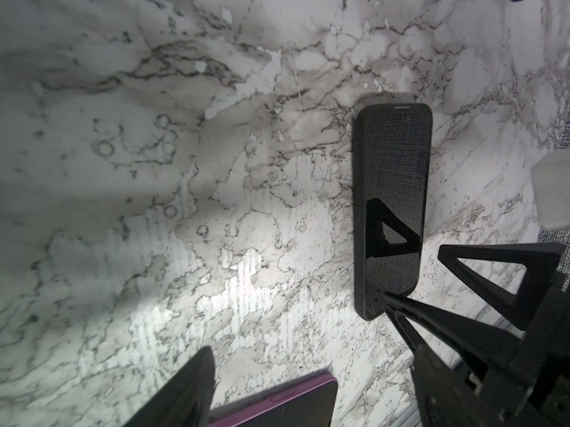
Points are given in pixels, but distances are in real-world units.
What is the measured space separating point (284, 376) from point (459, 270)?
0.525 feet

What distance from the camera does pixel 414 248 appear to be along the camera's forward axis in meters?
0.204

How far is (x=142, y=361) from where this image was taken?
0.122 meters

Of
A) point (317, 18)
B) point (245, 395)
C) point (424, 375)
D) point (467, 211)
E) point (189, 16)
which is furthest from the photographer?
point (467, 211)

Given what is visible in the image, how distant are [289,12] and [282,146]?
0.192 feet

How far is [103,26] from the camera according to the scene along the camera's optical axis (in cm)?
9.4

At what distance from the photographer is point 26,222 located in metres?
0.095

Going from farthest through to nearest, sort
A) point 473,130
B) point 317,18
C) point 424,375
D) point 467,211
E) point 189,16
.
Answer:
point 467,211 > point 473,130 > point 317,18 > point 189,16 > point 424,375

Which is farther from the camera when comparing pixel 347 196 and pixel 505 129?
pixel 505 129

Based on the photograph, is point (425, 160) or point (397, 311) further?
point (425, 160)

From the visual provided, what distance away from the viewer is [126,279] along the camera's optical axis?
11.3 centimetres

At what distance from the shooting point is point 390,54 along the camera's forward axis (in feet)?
0.528

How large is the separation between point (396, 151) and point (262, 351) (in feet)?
0.496

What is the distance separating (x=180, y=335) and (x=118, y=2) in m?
0.128

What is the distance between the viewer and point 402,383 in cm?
7.7

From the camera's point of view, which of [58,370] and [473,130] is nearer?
[58,370]

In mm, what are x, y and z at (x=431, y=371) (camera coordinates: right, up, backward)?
(45, -45, -72)

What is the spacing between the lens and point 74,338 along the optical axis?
10.8cm

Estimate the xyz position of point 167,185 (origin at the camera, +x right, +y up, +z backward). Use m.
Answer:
(-0.049, 0.011, -0.113)

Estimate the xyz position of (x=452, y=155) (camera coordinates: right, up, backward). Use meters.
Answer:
(0.160, 0.052, -0.225)

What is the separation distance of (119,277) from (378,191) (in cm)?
15.1

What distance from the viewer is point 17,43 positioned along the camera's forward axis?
0.283 ft
